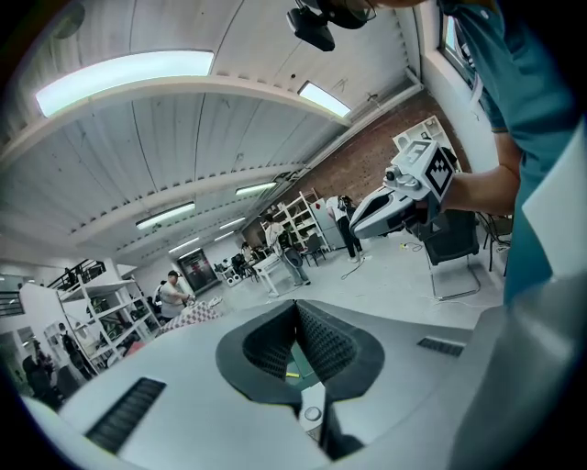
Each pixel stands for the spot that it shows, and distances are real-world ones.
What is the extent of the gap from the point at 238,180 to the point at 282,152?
1758 millimetres

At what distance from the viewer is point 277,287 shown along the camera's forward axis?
466.5 cm

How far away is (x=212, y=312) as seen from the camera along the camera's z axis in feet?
9.886

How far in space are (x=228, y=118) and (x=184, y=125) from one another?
81.5 cm

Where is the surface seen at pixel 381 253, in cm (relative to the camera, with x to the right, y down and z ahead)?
(234.1, 61.2, 334.3)

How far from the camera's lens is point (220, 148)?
2.686m

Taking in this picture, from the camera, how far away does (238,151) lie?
10.345 feet

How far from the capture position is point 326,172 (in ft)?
17.755

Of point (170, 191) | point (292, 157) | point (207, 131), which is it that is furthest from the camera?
point (292, 157)

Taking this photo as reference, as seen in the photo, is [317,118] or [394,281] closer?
[394,281]

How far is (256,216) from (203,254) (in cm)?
407.3

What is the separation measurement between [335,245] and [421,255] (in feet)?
11.241

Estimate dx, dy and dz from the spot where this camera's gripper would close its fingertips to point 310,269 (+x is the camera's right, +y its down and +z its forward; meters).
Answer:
(0.593, 1.344, 4.804)

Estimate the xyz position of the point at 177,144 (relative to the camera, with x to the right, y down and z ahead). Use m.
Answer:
(-2.156, -1.605, 1.859)

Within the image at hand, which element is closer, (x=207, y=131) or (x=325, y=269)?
(x=207, y=131)

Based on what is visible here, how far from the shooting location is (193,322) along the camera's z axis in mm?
2394

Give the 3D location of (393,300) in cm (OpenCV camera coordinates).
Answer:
(158.7, 110.6, 178.4)

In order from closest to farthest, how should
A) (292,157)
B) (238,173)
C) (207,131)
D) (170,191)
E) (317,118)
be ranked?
(207,131) < (170,191) < (317,118) < (238,173) < (292,157)

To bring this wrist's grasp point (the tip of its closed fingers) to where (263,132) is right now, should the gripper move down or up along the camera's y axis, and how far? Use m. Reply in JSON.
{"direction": "up", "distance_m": 2.471}

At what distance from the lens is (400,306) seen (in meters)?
1.616

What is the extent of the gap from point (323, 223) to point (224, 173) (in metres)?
4.002

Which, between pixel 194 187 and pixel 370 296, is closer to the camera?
pixel 370 296

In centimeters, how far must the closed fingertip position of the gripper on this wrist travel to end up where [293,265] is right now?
391.6

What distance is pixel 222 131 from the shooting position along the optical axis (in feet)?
7.420

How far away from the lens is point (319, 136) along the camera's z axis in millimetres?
4157

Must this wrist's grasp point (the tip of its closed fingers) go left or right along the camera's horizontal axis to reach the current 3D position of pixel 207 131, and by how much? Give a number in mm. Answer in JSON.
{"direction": "left", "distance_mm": 1645}

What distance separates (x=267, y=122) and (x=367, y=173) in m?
3.636
